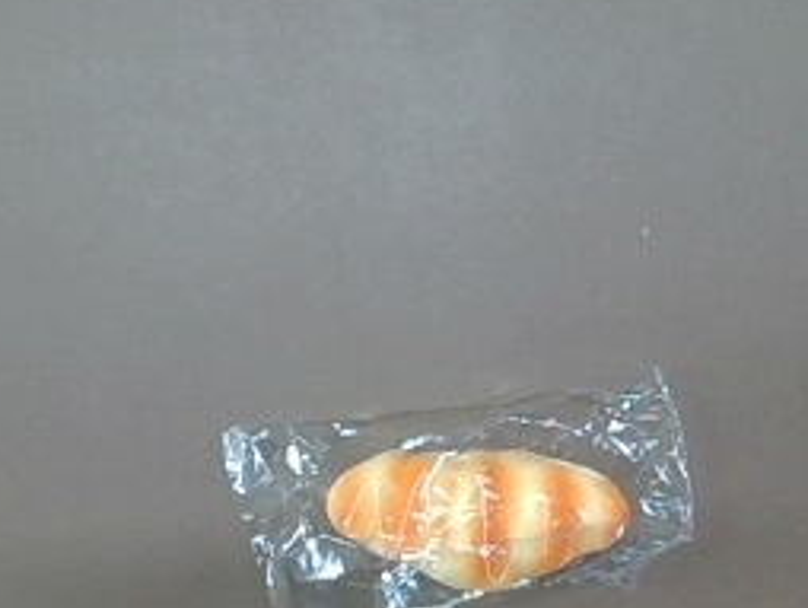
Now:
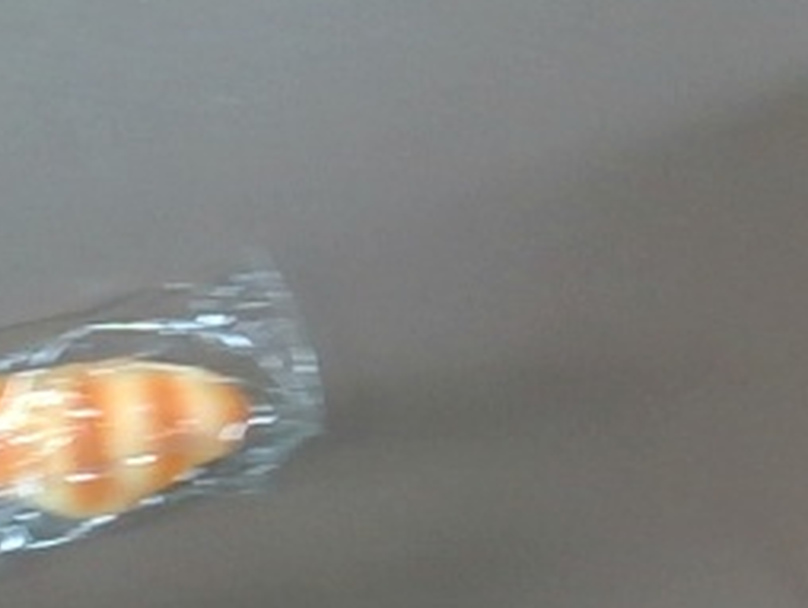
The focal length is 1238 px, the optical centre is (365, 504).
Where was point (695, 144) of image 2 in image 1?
out of view
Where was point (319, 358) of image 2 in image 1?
[696, 473]
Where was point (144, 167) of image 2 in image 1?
[568, 285]
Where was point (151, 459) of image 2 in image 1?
[540, 544]
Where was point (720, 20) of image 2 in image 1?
out of view
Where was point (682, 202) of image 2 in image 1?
out of view
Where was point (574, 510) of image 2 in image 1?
out of view
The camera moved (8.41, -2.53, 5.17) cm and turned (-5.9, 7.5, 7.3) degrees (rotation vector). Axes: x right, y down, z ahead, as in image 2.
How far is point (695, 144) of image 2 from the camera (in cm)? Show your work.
Same point in image 1: out of view, so can't triangulate
Depth ≈ 49.8 cm
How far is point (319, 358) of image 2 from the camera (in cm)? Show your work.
Same point in image 1: (696, 473)
Lens distortion: small
Corrected for the turn = (696, 473) rotated by (5.9, -7.5, -7.3) degrees = (515, 316)
Parallax in x = 515 − 319 = 196 px
Pixels from centre = 515 − 365 = 150 px
Depth = (focal length × move right − pixels from centre × move ahead) / parallax = (1238 × 8.41 − 150 × 5.17) / 196 = (10411.58 − 775.5) / 196 = 9636.08 / 196 = 49.2 cm
